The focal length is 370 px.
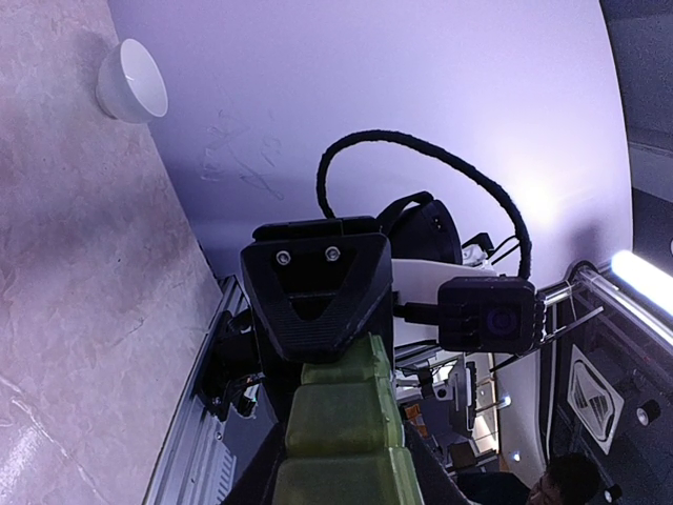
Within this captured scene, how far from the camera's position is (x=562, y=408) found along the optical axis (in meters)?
3.329

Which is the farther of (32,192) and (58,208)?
(58,208)

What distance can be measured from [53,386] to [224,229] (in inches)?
19.00

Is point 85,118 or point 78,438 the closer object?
point 78,438

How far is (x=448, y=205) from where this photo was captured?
0.681m

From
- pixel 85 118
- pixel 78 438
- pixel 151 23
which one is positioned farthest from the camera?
pixel 151 23

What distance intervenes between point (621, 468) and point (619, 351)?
1.155 m

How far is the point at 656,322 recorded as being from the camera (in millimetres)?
492

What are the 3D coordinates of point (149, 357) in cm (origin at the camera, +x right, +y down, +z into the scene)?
(-20.4, 11.3, 35.8)

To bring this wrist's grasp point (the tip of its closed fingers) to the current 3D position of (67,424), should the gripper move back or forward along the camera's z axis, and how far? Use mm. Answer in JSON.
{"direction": "forward", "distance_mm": 116}

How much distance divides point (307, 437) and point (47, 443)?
24.8 centimetres

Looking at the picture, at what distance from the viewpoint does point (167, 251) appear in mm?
478

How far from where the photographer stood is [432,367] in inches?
32.81

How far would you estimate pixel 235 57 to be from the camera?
1.825ft

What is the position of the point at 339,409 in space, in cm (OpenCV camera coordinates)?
(0.0, 3.6, 8.0)

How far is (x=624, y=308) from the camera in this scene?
0.576 meters

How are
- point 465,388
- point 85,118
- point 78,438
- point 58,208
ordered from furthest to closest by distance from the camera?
1. point 465,388
2. point 85,118
3. point 58,208
4. point 78,438

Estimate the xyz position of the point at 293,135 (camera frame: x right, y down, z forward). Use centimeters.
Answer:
(-7.6, -20.4, 61.8)

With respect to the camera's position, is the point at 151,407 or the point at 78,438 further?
the point at 151,407

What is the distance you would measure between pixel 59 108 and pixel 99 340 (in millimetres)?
248

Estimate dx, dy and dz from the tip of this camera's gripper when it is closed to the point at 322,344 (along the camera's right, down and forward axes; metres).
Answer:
(-0.006, -0.025, 0.009)

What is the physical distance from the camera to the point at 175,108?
22.75 inches

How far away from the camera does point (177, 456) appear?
32.8 centimetres

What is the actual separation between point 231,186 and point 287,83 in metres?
0.207

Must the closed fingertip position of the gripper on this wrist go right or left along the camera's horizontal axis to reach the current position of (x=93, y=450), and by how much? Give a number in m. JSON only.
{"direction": "left", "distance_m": 0.198}

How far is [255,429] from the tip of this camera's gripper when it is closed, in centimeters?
51.8

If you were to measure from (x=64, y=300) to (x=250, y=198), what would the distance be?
1.403 ft
